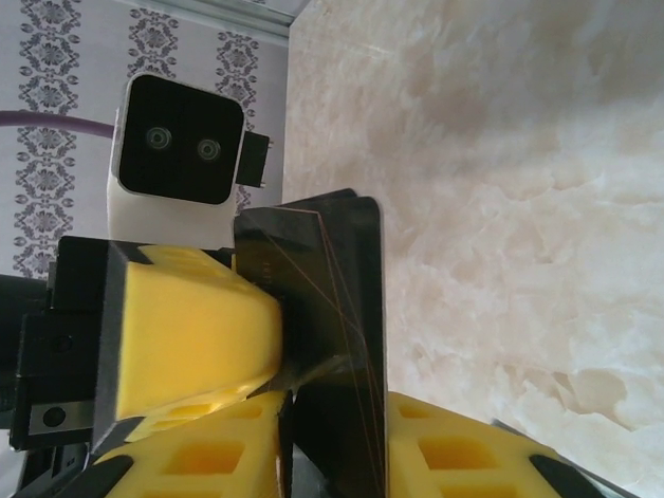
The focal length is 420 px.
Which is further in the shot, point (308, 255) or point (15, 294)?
point (15, 294)

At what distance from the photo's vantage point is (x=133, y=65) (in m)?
0.638

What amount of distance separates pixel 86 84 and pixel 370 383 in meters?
0.709

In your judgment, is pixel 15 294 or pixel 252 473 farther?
pixel 15 294

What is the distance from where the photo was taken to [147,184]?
0.152 m

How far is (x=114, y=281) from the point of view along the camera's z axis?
3.95 inches

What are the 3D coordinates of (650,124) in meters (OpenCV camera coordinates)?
(0.157, -0.061, 0.203)

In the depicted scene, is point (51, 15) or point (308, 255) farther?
point (51, 15)

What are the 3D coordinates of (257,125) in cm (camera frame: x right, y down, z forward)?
(-13.0, -21.6, 72.8)

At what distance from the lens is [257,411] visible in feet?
0.258

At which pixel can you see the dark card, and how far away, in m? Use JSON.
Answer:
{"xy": [336, 297], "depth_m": 0.077}

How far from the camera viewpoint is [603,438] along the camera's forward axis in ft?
0.710

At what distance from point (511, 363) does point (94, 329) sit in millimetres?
242

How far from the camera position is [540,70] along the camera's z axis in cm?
25.9

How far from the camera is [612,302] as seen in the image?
21.6 cm

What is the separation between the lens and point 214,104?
0.157 meters

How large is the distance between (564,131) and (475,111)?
0.078 m

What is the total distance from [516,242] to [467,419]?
0.728 ft
